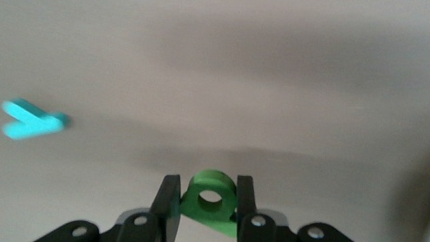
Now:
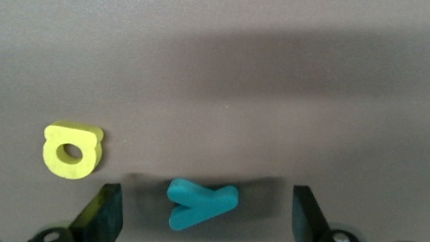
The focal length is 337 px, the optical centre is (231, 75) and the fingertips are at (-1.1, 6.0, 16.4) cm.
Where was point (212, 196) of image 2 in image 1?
[41, 117]
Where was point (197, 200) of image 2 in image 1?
[28, 117]
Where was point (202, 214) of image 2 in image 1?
[30, 128]
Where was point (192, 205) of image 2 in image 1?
[24, 120]
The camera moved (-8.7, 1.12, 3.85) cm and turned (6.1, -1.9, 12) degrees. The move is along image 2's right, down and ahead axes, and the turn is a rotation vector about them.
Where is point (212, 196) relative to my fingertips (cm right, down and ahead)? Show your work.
In image 1: (41, 117)
Lens distortion: small
With the camera's turn undone = (41, 117) rotated by (-6.1, 1.9, -12) degrees = (67, 191)
Shift in x = 67 - 212 = -145 px
Pixels from centre = 67 - 231 = -164 px
Depth = (focal length * move right - pixels from centre * move ahead) / shift = (337 * (-8.7) - (-164) * 3.85) / (-145) = (-2931.9 - (-631.4)) / (-145) = -2300.5 / (-145) = 15.9 cm
Right of the camera = (x - centre x) * depth / focal length = (212 - 231) * 15.9 / 337 = -0.9 cm
Down from the camera = (y - centre y) * depth / focal length = (196 - 75) * 15.9 / 337 = 5.7 cm
From the fingertips = (right, down, depth) - fingertips = (-0.9, 5.7, 15.9) - (-1.1, 6.0, 16.4) = (0.2, -0.3, -0.5) cm
If I closed now, would that point be between the fingertips? yes
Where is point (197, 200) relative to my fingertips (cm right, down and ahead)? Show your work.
In image 1: (28, 117)
Lens distortion: small
With the camera's turn undone = (28, 117) rotated by (-6.1, 1.9, -12) degrees = (55, 193)
Shift in x = 55 - 197 = -142 px
Pixels from centre = 55 - 231 = -176 px
Depth = (focal length * move right - pixels from centre * move ahead) / shift = (337 * (-8.7) - (-176) * 3.85) / (-142) = (-2931.9 - (-677.6)) / (-142) = -2254.3 / (-142) = 15.9 cm
Right of the camera = (x - centre x) * depth / focal length = (197 - 231) * 15.9 / 337 = -1.6 cm
Down from the camera = (y - centre y) * depth / focal length = (200 - 75) * 15.9 / 337 = 5.9 cm
From the fingertips = (right, down, depth) - fingertips = (-1.6, 5.9, 15.9) - (-1.1, 6.0, 16.4) = (-0.5, -0.1, -0.5) cm
If I closed now, would that point be between the fingertips? yes
